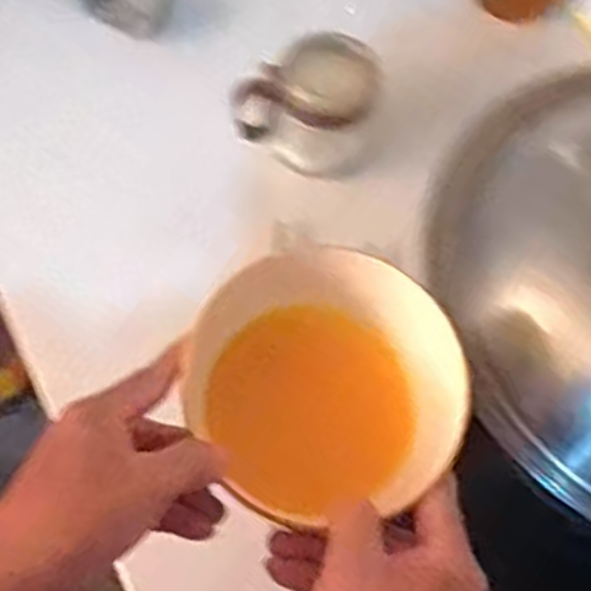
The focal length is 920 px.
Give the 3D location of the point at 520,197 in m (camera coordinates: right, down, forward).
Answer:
(0.142, -0.062, 0.585)

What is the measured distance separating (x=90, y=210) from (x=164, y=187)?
0.217ft

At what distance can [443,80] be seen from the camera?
2.913ft

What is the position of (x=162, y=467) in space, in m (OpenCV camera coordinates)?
(-0.054, 0.070, 0.382)

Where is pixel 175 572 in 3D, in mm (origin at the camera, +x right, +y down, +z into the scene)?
(-150, 346, 1175)

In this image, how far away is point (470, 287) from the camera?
1.855ft

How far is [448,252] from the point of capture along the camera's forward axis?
0.567m

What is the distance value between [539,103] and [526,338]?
157 mm

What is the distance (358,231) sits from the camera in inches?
29.56

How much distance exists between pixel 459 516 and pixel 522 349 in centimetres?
17.3

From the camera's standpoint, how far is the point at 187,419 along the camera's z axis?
1.496 feet

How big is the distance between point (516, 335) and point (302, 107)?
0.248 metres

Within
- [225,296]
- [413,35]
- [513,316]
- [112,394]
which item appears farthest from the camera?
[413,35]

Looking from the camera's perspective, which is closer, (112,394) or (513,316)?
(112,394)

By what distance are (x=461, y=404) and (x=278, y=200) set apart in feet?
1.188

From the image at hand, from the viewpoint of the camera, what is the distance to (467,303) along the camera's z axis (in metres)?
0.561

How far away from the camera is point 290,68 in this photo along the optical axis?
693 mm

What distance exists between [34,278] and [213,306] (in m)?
0.316

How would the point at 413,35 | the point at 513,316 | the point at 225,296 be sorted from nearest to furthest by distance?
the point at 225,296, the point at 513,316, the point at 413,35

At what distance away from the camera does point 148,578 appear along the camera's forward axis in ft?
3.790

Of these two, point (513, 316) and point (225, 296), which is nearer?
point (225, 296)

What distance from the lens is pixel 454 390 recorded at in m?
0.453
